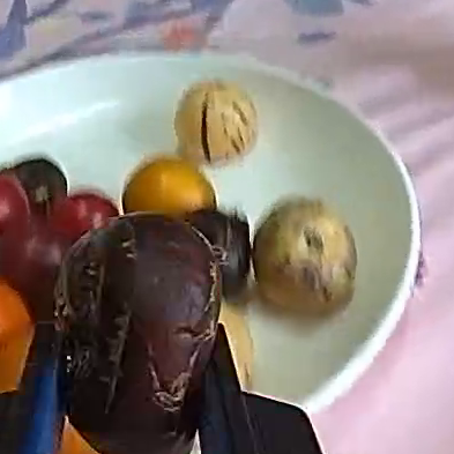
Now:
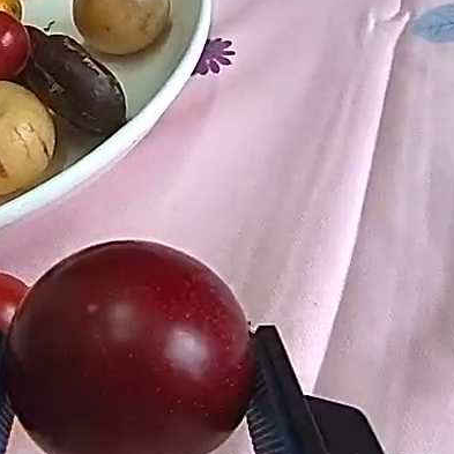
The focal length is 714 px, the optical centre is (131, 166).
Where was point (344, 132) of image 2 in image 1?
out of view
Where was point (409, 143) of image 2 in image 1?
out of view
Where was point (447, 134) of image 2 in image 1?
out of view
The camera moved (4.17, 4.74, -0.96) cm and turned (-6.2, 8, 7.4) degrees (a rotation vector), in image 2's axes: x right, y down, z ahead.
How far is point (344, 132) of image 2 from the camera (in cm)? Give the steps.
Same point in image 1: out of view, so can't triangulate
Depth ≈ 25.8 cm
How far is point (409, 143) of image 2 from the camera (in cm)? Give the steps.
Same point in image 1: out of view, so can't triangulate
Depth ≈ 24.6 cm
